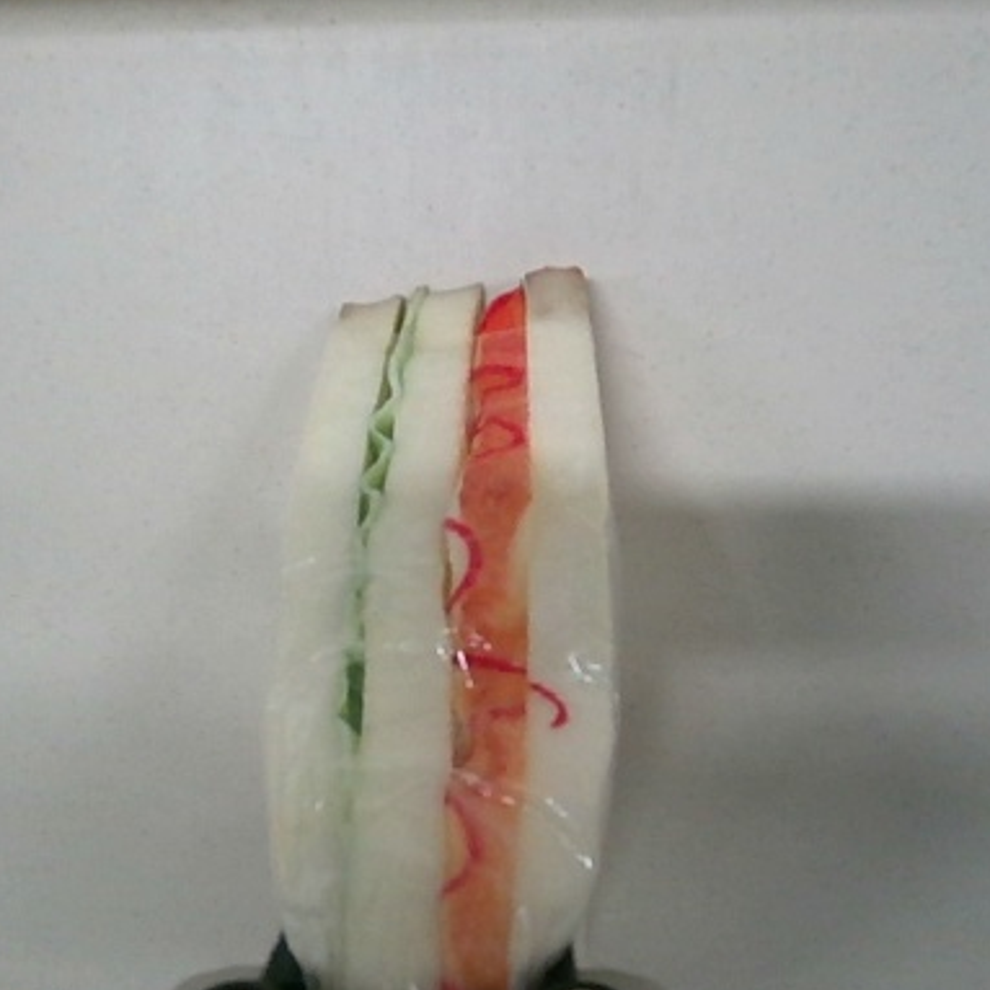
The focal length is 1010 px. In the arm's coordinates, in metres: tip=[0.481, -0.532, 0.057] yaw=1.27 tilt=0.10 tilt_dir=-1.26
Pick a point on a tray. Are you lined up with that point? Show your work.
Tray: pixel (957, 254)
Spot straight below the gripper: (439, 923)
Offset right in the picture ≈ 0.090 m
Offset up in the picture ≈ 0.108 m
Picture right, in the arm's axes = (cos(yaw), sin(yaw)) = (cos(1.27), sin(1.27)) = (0.296, 0.955)
Picture up, in the arm's axes = (-sin(yaw), cos(yaw)) = (-0.955, 0.296)
Move = offset right × picture right + offset up × picture up = 0.090 × (0.296, 0.955) + 0.108 × (-0.955, 0.296) = (-0.076, 0.118) m
New position = tip + move = (0.481, -0.532) + (-0.076, 0.118) = (0.405, -0.414) m
Length of the move = √((-0.076)² + 0.118²) = 0.140 m
Lined up (within 0.02 m)? 0.140 ≥ 0.02, so no
